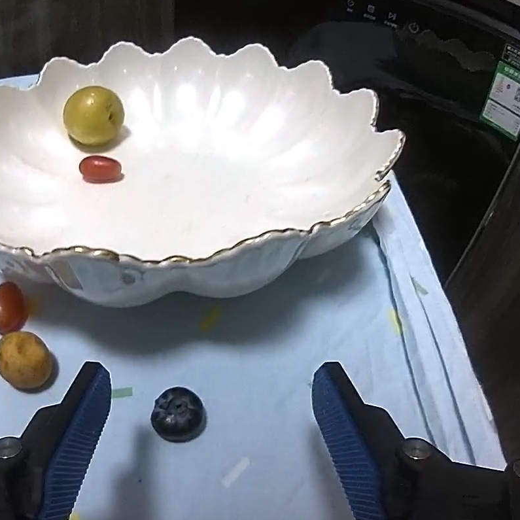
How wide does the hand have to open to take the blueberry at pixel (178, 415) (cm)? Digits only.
2.2

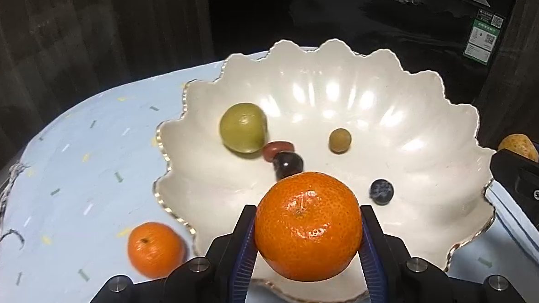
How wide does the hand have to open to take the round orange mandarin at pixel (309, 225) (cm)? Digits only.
4.1

